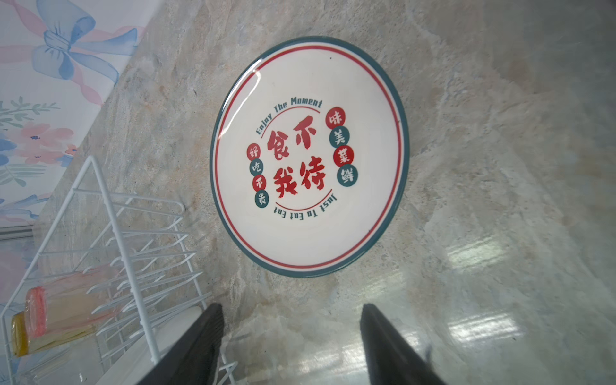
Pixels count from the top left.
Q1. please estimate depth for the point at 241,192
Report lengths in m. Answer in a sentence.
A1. The camera sees the point at 241,192 at a depth of 0.238 meters.

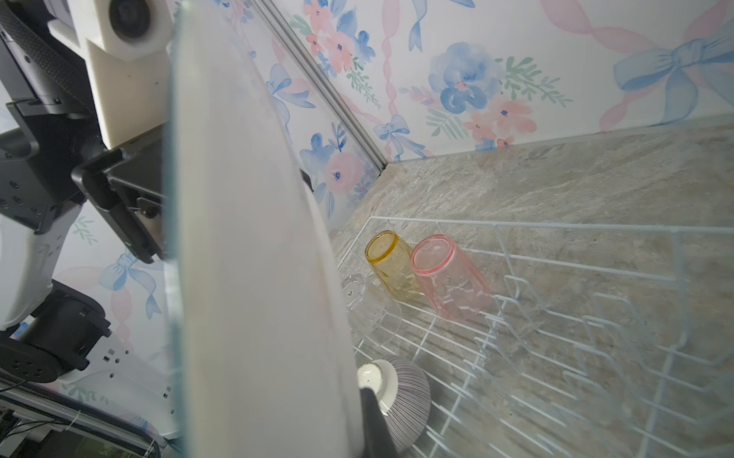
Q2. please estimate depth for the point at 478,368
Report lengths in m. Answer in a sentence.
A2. The camera sees the point at 478,368 at a depth of 0.375 meters.

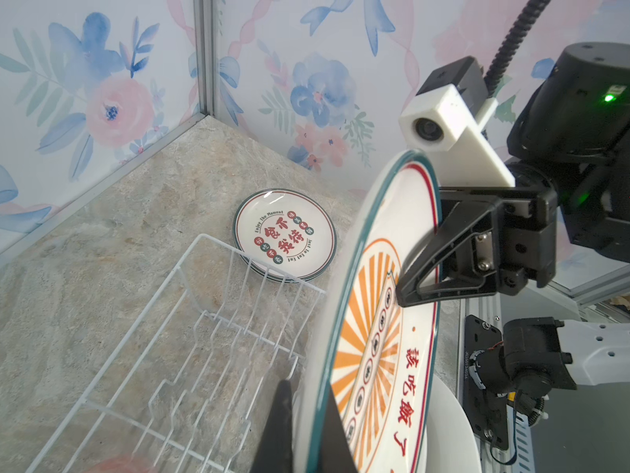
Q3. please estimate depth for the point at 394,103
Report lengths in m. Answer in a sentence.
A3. The camera sees the point at 394,103 at a depth of 0.546 meters.

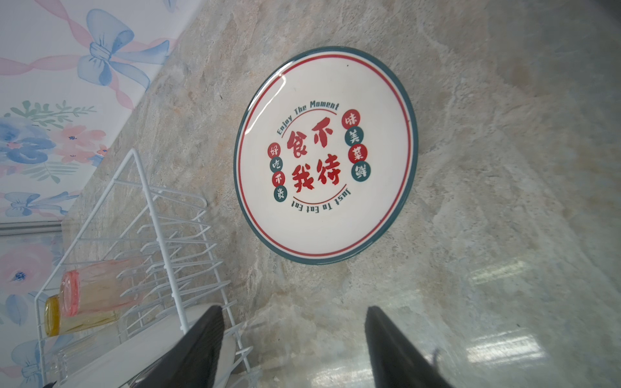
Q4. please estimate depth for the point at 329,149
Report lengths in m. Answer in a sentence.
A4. The camera sees the point at 329,149 at a depth of 0.223 meters.

